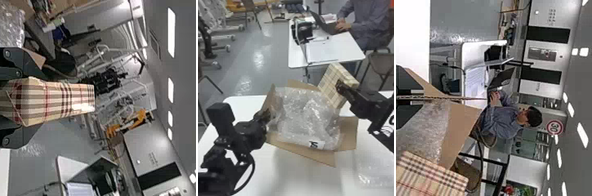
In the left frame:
- For this image, determine the depth of the surface at (54, 129).
- 2.8 metres
- If you measured from the camera, would the surface at (95, 115) or the surface at (102, 185) be closer?
- the surface at (102, 185)
- distance from camera to the surface at (44, 19)?
- 1.6 metres
